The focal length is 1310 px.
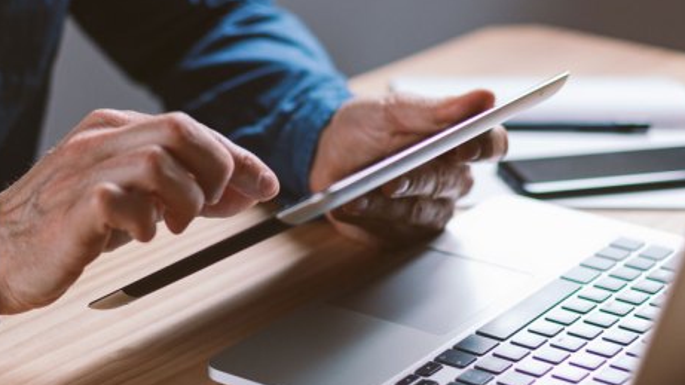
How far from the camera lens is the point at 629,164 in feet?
3.91

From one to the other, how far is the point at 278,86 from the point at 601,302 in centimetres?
45

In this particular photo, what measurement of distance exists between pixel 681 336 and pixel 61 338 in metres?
0.40

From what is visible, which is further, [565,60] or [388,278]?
[565,60]

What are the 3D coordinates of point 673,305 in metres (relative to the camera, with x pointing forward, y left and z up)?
(0.64, -0.16, -0.05)

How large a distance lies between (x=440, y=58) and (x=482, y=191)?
0.45 m

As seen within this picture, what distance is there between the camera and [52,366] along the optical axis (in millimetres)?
813

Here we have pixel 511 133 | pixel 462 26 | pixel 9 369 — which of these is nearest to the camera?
pixel 9 369

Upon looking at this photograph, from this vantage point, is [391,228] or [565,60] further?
[565,60]

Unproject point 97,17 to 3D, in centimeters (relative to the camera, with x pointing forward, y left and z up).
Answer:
(142, 27, 19)

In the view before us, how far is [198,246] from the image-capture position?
1.02 m

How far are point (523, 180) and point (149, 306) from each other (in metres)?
0.39

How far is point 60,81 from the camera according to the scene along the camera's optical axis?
220 cm

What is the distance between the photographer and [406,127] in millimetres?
1045

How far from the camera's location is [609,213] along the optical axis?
1108 mm

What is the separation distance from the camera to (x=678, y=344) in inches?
26.7

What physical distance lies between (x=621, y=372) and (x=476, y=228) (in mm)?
261

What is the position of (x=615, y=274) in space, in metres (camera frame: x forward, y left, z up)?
(0.96, -0.20, -0.06)

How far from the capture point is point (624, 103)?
1.35m

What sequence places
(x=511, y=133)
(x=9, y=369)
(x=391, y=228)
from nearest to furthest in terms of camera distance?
(x=9, y=369), (x=391, y=228), (x=511, y=133)

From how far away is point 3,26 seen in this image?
1.23 meters

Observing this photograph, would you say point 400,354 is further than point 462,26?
No

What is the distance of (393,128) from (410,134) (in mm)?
22
